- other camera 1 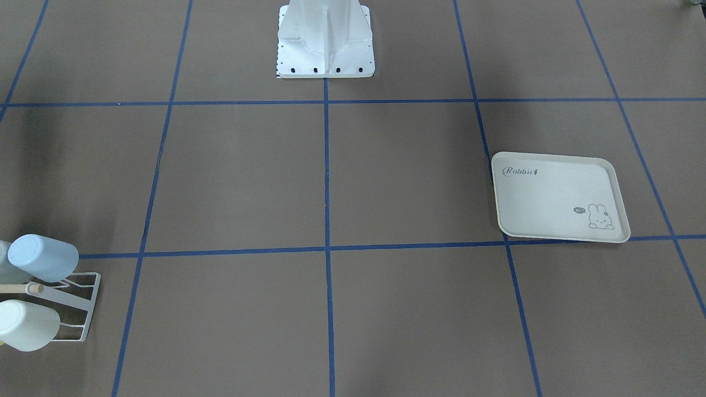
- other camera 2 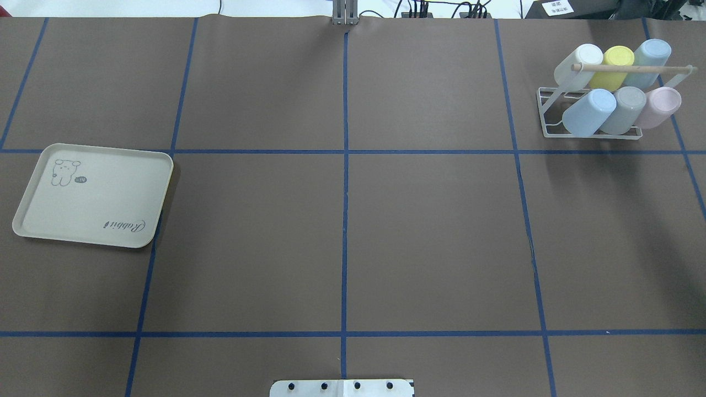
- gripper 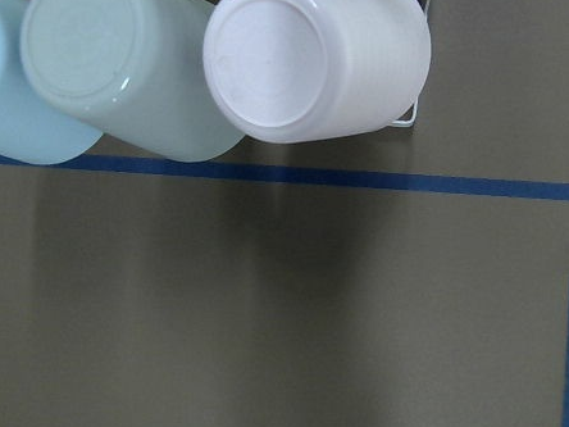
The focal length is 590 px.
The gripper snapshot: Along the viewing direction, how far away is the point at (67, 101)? It's about 21.3 cm away.
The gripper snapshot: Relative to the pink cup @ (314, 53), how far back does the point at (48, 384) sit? Roughly 19.5 cm farther from the camera.
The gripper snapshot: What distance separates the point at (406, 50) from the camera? It's about 23.0 cm away.
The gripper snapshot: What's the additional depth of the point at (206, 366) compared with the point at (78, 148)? by 8.2 cm
